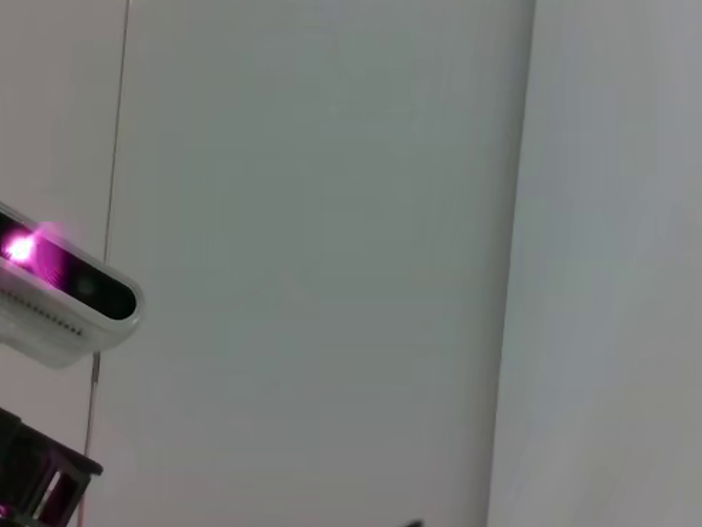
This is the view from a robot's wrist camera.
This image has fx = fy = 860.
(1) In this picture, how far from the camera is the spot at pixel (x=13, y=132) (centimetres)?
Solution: 70.6 centimetres
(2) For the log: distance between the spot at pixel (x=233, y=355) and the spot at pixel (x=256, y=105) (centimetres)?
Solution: 22.9 centimetres
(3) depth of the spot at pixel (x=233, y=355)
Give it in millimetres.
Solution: 789 millimetres
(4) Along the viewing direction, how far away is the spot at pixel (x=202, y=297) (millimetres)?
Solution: 774 millimetres
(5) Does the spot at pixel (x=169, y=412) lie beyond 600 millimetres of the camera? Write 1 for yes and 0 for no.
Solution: 1
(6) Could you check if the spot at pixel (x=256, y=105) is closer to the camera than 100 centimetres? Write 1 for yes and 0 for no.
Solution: 1
